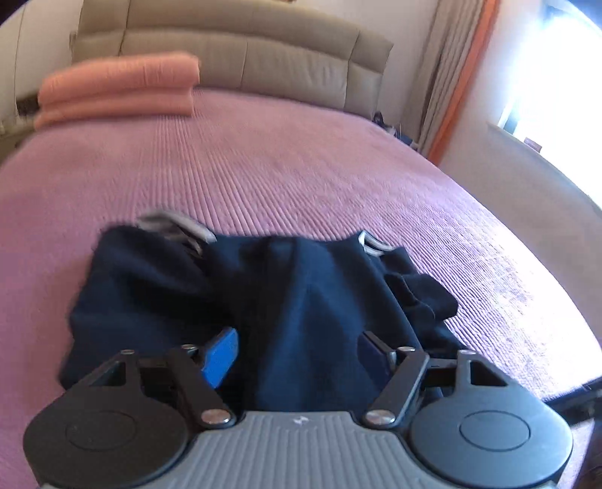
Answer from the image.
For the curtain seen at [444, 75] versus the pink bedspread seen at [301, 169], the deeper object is the curtain.
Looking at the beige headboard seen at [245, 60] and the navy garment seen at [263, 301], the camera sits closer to the navy garment.
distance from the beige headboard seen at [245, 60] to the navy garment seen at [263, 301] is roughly 137 centimeters
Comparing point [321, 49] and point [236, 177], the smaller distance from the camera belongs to point [236, 177].
